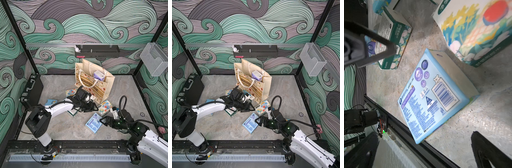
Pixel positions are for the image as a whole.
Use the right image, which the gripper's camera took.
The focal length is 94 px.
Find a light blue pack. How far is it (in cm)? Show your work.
Location: (430, 94)
Endpoints: (412, 74), (448, 119)
Size in the image = √((448 − 412)² + (119 − 74)²) = 58 px
Actual size ≈ 9.1 cm
Distance from the camera = focal length × actual size ÷ size in the image = 94 × 9.1 ÷ 58 = 14.7 cm
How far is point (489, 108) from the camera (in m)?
0.140
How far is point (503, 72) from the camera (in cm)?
12.8
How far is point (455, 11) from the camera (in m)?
0.112
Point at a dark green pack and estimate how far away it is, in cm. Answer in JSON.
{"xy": [396, 38], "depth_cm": 24.4}
